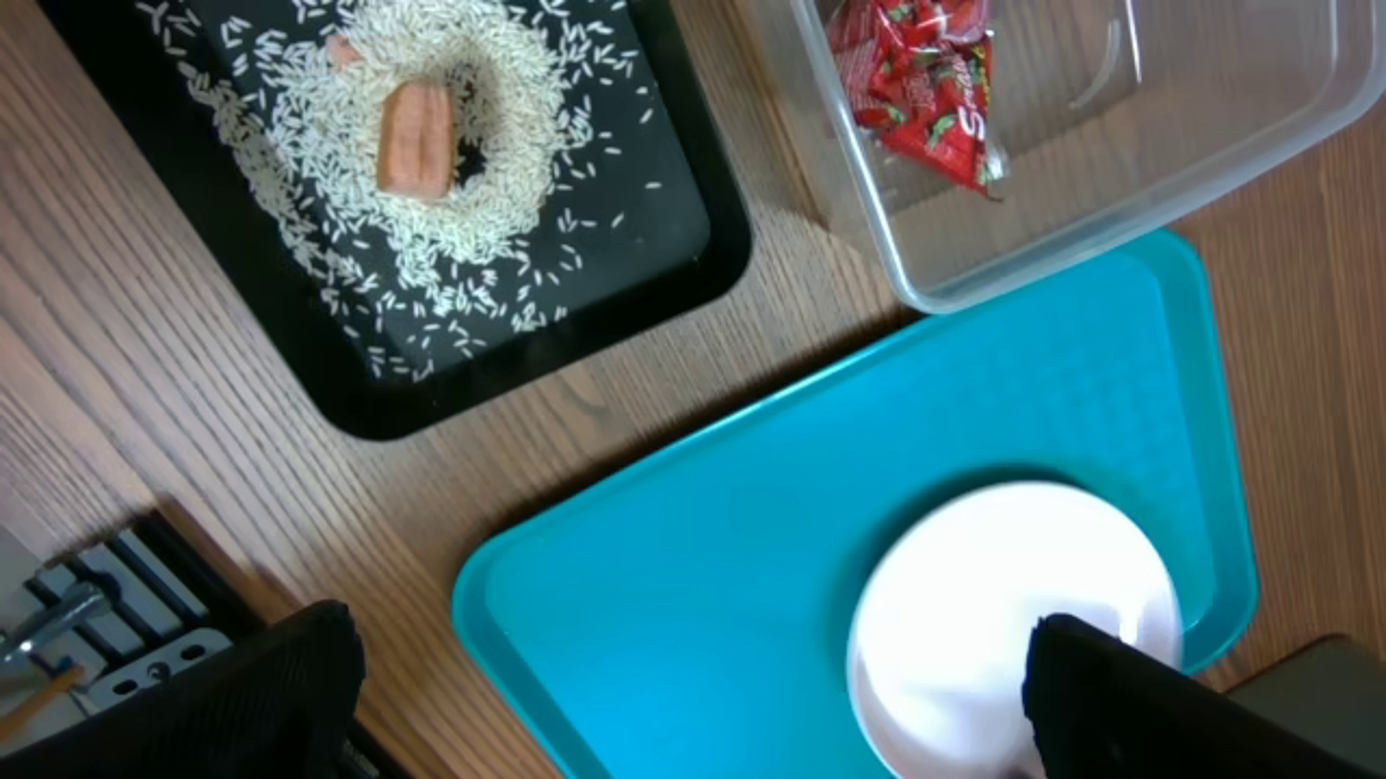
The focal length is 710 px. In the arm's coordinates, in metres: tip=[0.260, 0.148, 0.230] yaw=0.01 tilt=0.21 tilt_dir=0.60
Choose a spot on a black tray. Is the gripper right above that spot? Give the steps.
Black tray: at (637, 288)
Spot straight below the gripper: (604, 292)
Error right in the image ~ 0.015 m
Error up in the image ~ 0.001 m
Image right, in the arm's axes = (cos(yaw), sin(yaw)) = (cos(0.01), sin(0.01)) = (1.000, 0.010)
Image up, in the arm's axes = (-sin(yaw), cos(yaw)) = (-0.010, 1.000)
Move = error right * image right + error up * image up = 0.015 * (1.000, 0.010) + 0.001 * (-0.010, 1.000) = (0.015, 0.001) m
Goal = tip + move = (0.260, 0.148) + (0.015, 0.001) = (0.275, 0.149) m
Distance to move = sqrt(0.015**2 + 0.001**2) = 0.015 m
Lined up (within 0.02 m)? 0.015 < 0.02, so yes
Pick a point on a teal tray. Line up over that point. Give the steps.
Teal tray: at (652, 609)
Spot straight below the gripper: (604, 292)
Error right in the image ~ 0.021 m
Error up in the image ~ -0.173 m
Image right, in the arm's axes = (cos(yaw), sin(yaw)) = (cos(0.01), sin(0.01)) = (1.000, 0.010)
Image up, in the arm's axes = (-sin(yaw), cos(yaw)) = (-0.010, 1.000)
Move = error right * image right + error up * image up = 0.021 * (1.000, 0.010) + (-0.173) * (-0.010, 1.000) = (0.023, -0.173) m
Goal = tip + move = (0.260, 0.148) + (0.023, -0.173) = (0.283, -0.025) m
Distance to move = sqrt(0.023**2 + (-0.173)**2) = 0.175 m
Lined up to begin with (within 0.02 m)? 0.175 >= 0.02, so no
